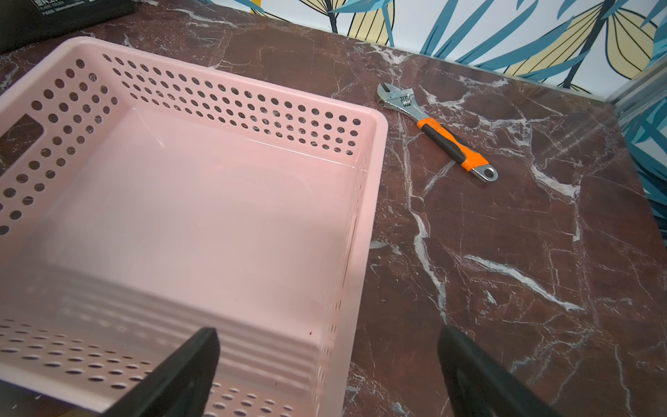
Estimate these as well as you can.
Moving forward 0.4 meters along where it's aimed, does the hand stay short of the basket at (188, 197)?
no
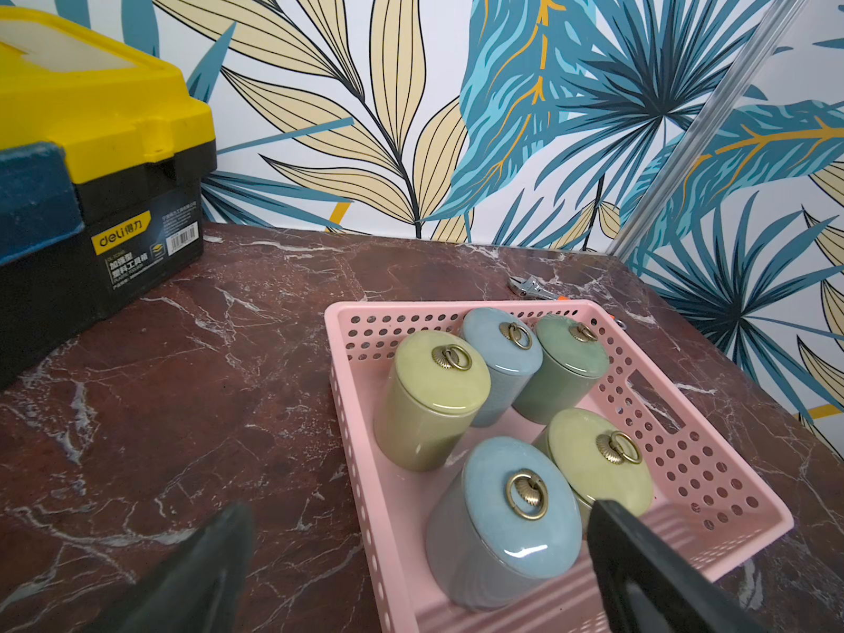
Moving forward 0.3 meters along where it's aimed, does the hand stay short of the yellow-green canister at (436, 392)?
no
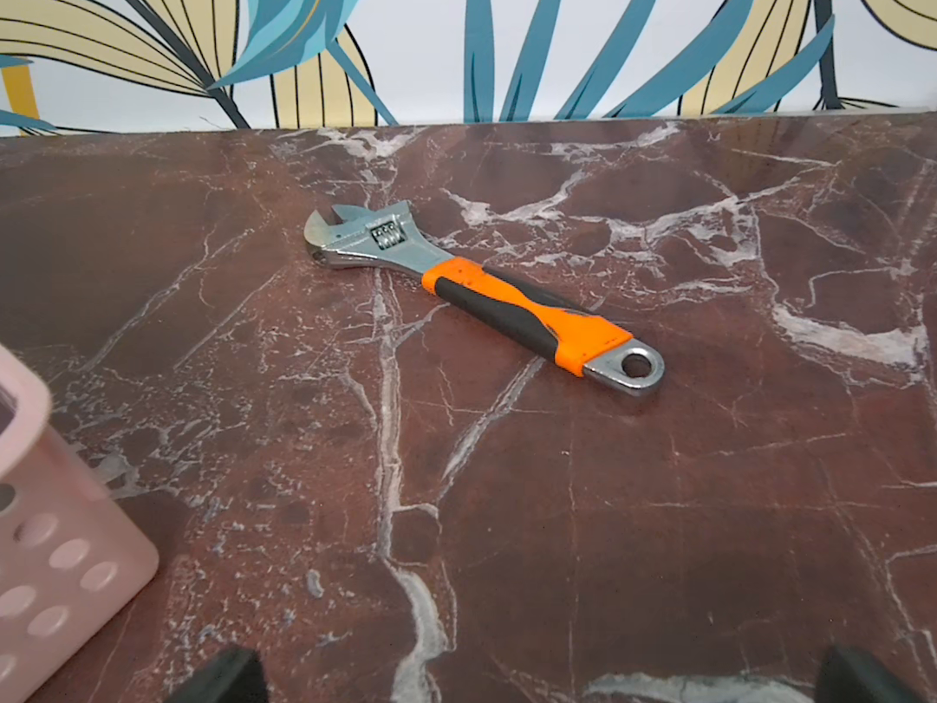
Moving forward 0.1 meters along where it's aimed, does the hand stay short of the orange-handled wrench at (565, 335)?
yes
